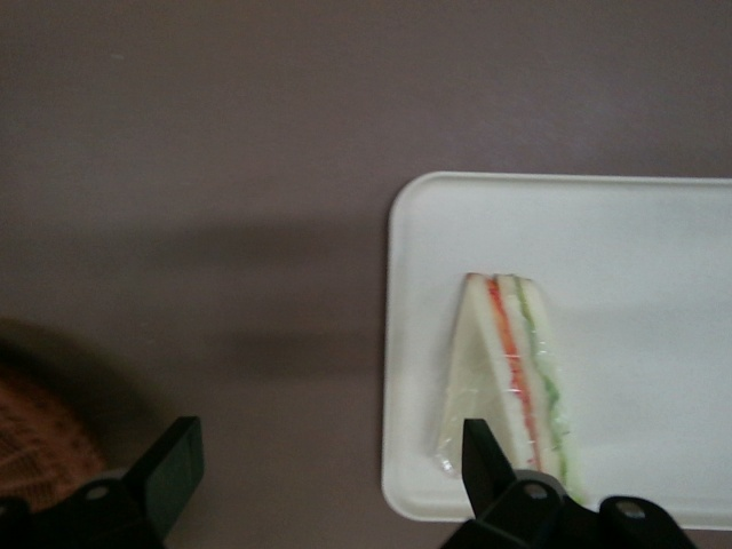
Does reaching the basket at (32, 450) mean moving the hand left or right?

left

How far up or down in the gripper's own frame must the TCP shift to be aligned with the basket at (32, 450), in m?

down: 0.075

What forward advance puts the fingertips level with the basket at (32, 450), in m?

0.109

